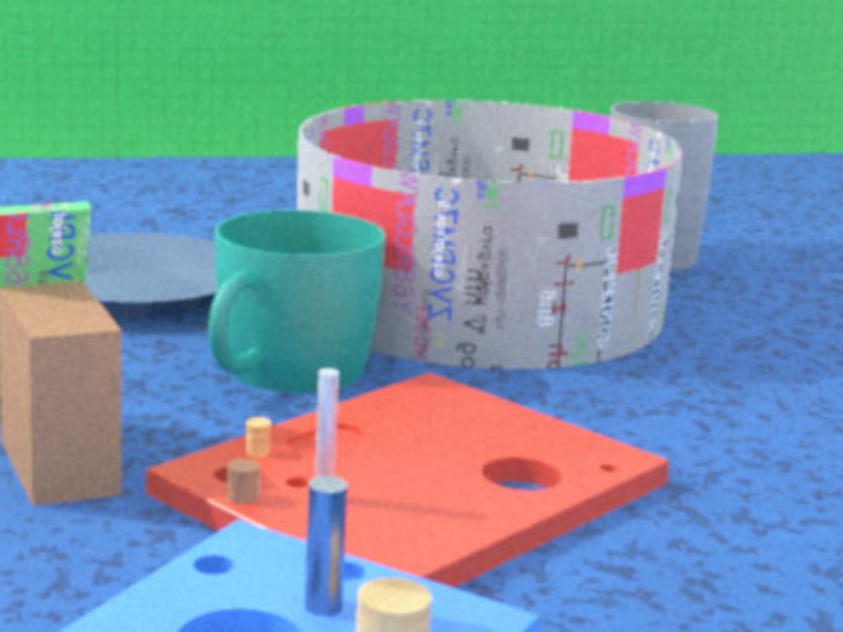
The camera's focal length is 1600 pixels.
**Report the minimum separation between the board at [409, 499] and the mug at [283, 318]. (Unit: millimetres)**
34

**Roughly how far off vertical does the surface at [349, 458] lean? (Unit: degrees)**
90

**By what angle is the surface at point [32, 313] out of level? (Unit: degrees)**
0

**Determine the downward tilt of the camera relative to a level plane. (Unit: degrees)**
18

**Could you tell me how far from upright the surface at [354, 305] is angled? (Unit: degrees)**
4

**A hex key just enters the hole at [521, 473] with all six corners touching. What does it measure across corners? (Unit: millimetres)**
39

